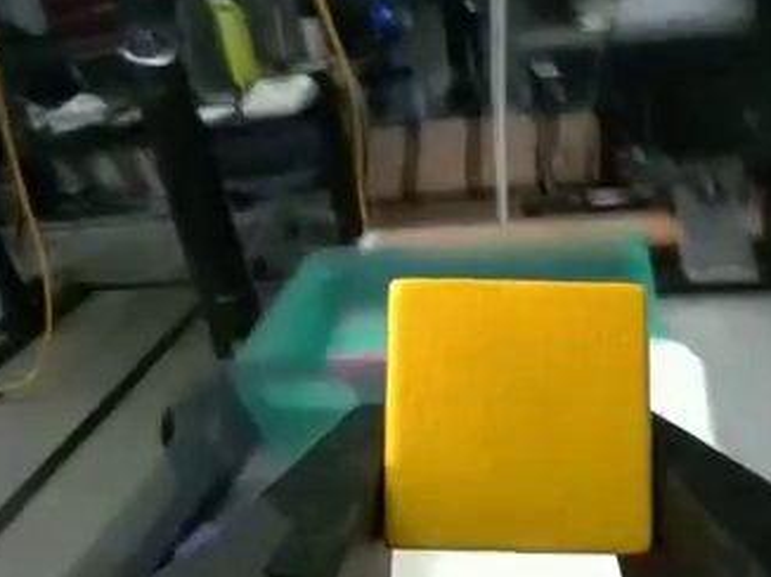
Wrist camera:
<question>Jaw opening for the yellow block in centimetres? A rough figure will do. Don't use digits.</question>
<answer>Three centimetres</answer>
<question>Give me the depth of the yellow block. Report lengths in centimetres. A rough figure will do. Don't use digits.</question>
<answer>Nine centimetres</answer>
